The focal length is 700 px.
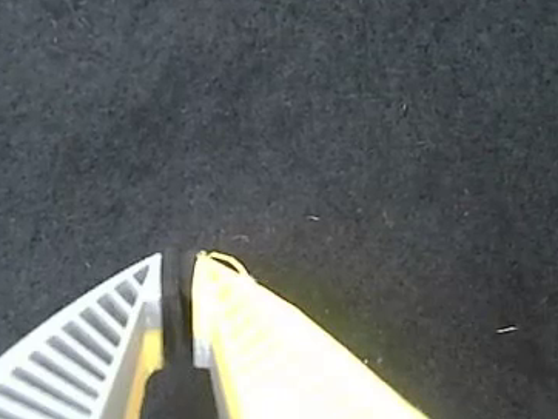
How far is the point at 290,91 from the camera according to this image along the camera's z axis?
16.0 centimetres

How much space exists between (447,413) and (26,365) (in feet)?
0.33

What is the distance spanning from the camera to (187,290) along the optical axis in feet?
0.49

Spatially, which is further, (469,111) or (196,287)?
(469,111)

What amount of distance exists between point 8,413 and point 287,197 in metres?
0.08

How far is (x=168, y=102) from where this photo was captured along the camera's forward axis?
6.06 inches

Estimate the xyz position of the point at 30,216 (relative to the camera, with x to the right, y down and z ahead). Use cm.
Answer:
(-5.3, 0.2, 14.5)

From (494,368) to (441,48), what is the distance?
2.93 inches

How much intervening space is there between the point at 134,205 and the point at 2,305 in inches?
1.35

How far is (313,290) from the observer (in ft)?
0.52

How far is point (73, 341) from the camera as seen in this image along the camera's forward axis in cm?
10.4

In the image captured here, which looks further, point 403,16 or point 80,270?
point 403,16

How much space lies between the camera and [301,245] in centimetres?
15.8

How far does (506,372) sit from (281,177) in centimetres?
6.6

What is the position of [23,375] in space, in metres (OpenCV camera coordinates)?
(-0.035, 0.023, 0.096)

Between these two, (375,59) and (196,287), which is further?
(375,59)

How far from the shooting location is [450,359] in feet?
0.53

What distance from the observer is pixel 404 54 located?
0.17m

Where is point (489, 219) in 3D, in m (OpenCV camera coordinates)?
(0.048, 0.002, 0.168)

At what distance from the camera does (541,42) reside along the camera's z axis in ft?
0.58

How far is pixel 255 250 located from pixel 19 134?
0.188 feet
